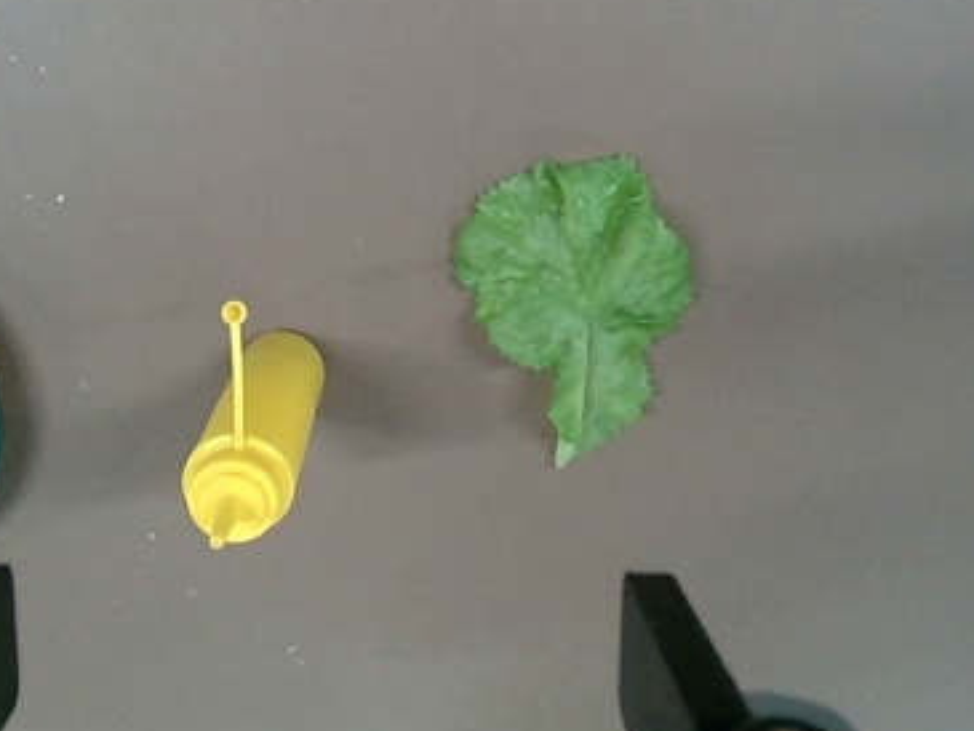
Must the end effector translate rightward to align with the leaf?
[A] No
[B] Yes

[B] Yes

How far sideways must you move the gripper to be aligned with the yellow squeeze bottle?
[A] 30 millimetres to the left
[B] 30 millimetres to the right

[A] 30 millimetres to the left

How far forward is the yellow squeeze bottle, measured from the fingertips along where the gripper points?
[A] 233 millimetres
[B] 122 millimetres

[B] 122 millimetres

